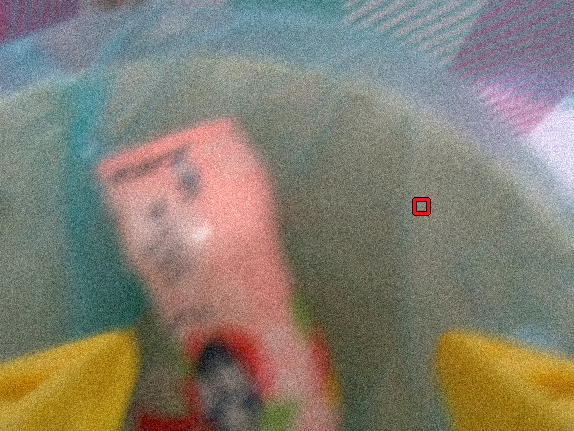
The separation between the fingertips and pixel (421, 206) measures 5 inches.
